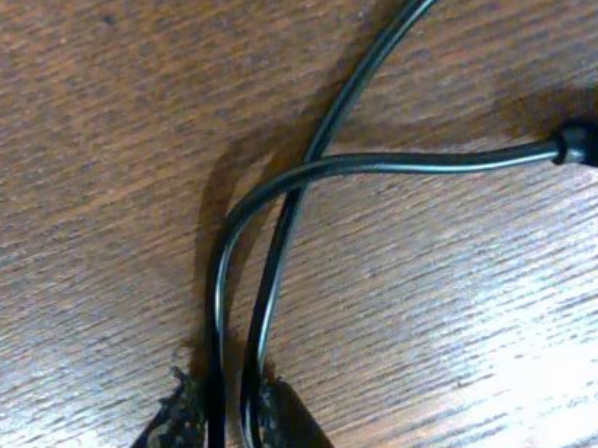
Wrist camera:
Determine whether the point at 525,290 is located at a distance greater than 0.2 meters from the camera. nope
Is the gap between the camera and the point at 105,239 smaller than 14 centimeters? yep
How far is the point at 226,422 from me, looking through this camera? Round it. 10 centimeters or so.
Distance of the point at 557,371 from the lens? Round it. About 11 centimeters from the camera.
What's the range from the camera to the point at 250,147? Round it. Around 9 centimeters.
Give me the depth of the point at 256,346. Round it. I'd estimate 9 centimeters.
